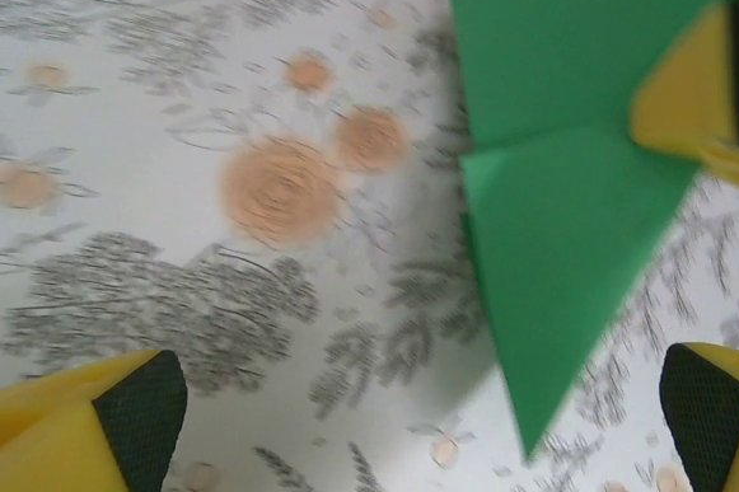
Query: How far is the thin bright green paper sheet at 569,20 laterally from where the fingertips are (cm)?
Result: 5.5cm right
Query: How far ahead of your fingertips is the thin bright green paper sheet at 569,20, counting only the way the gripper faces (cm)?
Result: 11.7cm
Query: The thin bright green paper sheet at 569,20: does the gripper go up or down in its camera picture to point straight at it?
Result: up
